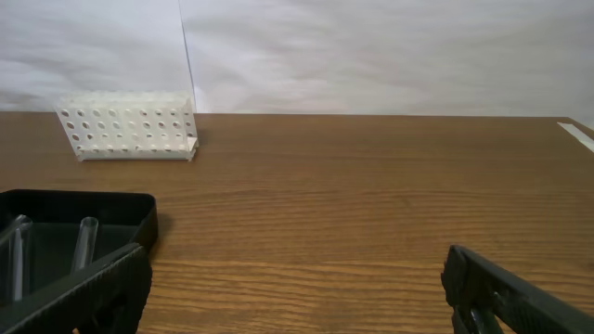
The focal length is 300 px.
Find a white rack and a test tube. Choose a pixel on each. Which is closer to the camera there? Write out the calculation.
White rack: pixel (122, 124), depth ≈ 44.9 cm
Test tube: pixel (89, 223), depth ≈ 34.6 cm
Depths: 34.6 < 44.9
Closer: test tube
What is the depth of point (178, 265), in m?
0.306
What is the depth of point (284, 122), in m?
0.596
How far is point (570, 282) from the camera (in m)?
0.293
